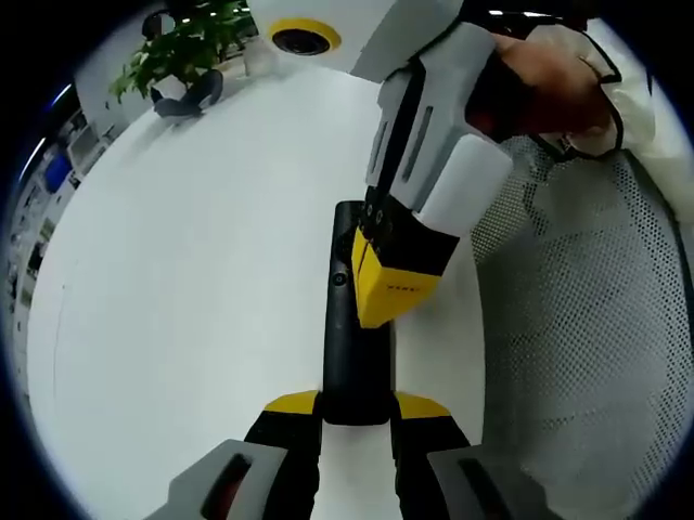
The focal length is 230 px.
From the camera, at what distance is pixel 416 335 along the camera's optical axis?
0.469 ft

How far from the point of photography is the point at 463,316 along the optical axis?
14.8 centimetres

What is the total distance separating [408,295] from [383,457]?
0.345 ft

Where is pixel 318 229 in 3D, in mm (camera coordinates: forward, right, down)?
(175, -31, -37)

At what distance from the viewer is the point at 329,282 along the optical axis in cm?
13.9

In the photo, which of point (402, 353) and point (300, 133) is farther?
point (300, 133)

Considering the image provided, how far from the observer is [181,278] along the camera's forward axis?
151mm

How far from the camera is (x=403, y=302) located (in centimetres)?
10.2

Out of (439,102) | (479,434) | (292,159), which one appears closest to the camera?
(439,102)

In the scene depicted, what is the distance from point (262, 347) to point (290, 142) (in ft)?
0.726

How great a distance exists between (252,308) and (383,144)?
0.428 feet

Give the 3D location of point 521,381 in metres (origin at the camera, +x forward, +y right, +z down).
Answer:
(0.140, 0.135, 0.087)

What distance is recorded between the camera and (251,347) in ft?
0.443

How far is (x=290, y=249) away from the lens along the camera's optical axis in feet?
0.545

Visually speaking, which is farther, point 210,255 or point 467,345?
point 210,255

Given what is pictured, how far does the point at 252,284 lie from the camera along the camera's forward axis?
15.3cm

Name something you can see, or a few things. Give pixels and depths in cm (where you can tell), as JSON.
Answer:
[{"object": "long black plastic remote control", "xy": [356, 336], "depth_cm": 12.0}, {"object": "green leafy plant", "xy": [179, 49]}, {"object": "white mesh sheet", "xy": [586, 325]}]

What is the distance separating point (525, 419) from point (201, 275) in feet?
0.954
